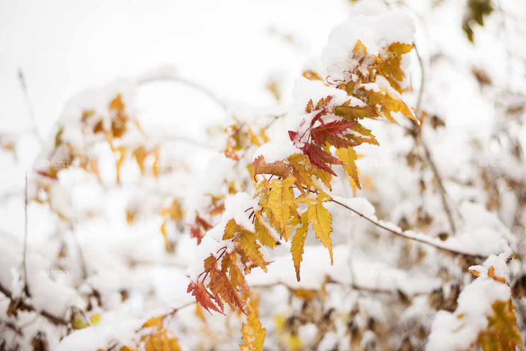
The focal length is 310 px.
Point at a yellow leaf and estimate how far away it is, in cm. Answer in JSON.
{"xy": [299, 243], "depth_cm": 24.5}
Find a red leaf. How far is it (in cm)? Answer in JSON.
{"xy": [332, 134], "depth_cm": 24.9}
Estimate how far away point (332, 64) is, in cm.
29.1
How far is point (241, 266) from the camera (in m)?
0.258
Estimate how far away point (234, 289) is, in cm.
25.8
